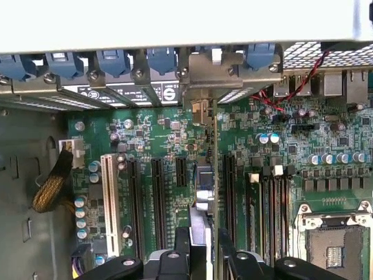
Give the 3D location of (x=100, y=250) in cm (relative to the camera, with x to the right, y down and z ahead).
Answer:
(-7.5, 9.6, 22.9)

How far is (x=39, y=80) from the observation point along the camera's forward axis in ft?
0.398

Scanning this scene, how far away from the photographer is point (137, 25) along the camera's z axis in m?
0.081

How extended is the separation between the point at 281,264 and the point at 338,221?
176mm

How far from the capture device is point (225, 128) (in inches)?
9.29

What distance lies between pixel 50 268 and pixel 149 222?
0.276ft

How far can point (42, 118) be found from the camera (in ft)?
0.659

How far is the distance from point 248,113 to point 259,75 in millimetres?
113

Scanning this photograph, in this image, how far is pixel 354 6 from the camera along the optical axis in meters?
0.084

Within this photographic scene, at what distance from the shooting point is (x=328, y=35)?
0.084m

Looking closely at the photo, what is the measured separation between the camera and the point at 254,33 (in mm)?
83

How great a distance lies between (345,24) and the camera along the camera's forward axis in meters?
0.084

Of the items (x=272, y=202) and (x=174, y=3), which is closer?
(x=174, y=3)

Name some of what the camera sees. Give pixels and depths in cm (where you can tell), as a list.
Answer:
- gpu [203, 190]
- green motherboard [285, 132]: 23.8 cm

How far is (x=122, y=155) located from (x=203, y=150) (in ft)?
0.228

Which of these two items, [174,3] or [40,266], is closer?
[174,3]

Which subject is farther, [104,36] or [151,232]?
[151,232]

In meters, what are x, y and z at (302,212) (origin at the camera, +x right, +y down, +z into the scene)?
(0.103, 0.065, 0.240)
